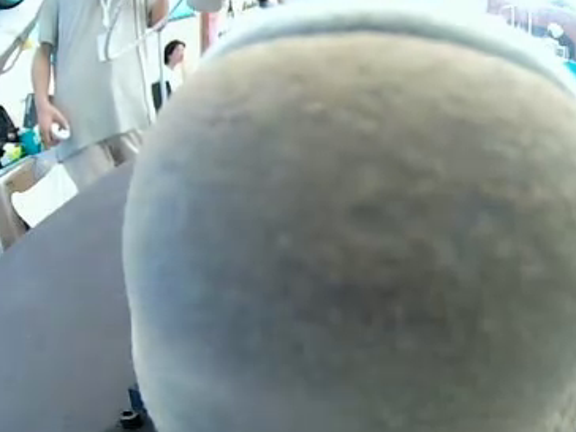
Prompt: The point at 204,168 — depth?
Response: Roughly 41 mm from the viewpoint.

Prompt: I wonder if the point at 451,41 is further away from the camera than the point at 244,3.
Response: nope

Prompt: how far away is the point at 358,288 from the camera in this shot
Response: About 36 mm.

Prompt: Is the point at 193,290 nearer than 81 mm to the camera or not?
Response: yep

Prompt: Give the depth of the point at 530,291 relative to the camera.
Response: Approximately 31 mm.

